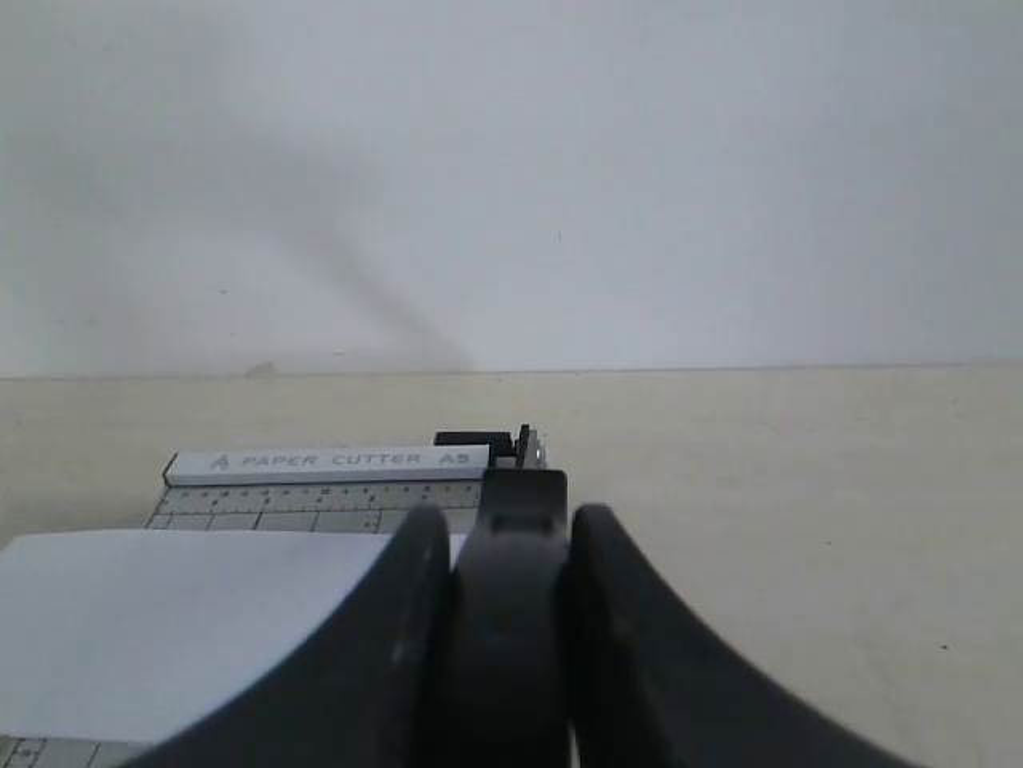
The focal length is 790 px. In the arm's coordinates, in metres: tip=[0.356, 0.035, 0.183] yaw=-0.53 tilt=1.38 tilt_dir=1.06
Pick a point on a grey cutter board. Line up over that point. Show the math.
Grey cutter board: at (325, 508)
Going straight down, the gripper lands: below the image
Gap right in the image ≈ -0.098 m
Gap up in the image ≈ 0.197 m
Image right, in the arm's axes = (cos(yaw), sin(yaw)) = (cos(-0.53), sin(-0.53)) = (0.863, -0.506)
Image up, in the arm's axes = (-sin(yaw), cos(yaw)) = (0.506, 0.863)
Move = gap right × image right + gap up × image up = -0.098 × (0.863, -0.506) + 0.197 × (0.506, 0.863) = (0.015, 0.220) m
Target = tip + move = (0.356, 0.035) + (0.015, 0.220) = (0.371, 0.255) m
Distance to move = √(0.015² + 0.220²) = 0.221 m
Lined up before the move (within 0.02 m)? 0.221 ≥ 0.02, so no
